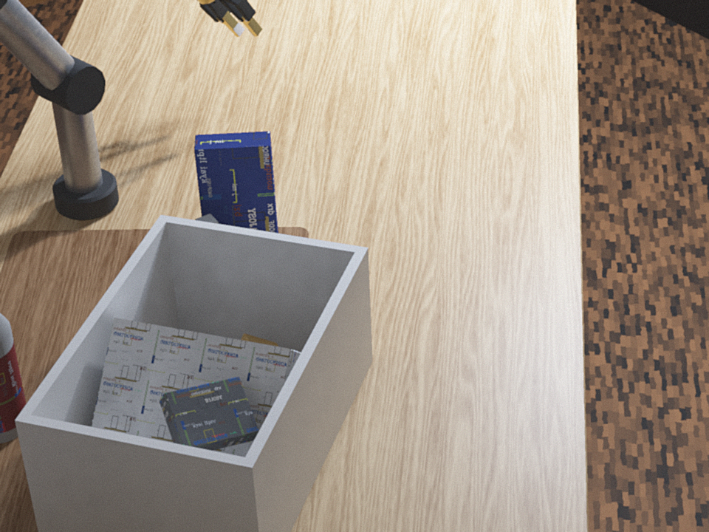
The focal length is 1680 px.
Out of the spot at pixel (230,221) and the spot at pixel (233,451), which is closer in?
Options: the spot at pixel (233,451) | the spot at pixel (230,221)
the spot at pixel (233,451)
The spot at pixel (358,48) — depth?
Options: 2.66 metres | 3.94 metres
2.66 metres
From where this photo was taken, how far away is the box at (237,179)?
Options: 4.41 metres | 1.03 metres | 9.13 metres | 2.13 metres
2.13 metres
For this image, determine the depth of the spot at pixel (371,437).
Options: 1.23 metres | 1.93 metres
1.93 metres
